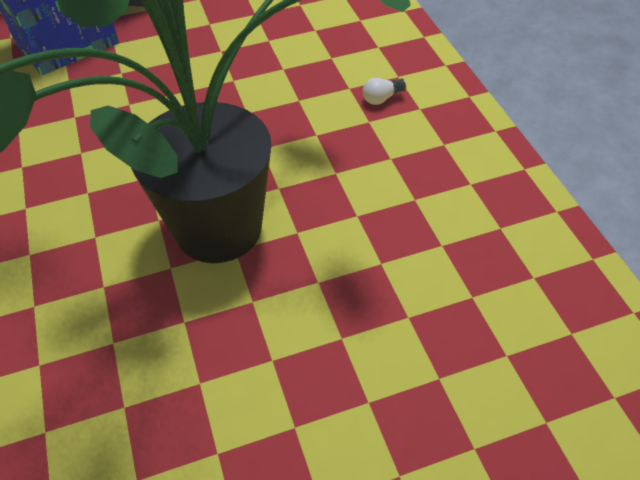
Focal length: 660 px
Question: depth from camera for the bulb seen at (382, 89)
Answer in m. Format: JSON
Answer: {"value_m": 0.550}

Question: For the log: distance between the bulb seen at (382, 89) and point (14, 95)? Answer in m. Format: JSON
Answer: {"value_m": 0.325}

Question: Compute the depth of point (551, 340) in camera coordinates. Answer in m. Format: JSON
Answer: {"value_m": 0.420}

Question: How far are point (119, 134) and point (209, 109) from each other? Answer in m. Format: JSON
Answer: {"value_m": 0.065}

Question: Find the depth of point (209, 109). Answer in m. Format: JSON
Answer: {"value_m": 0.395}

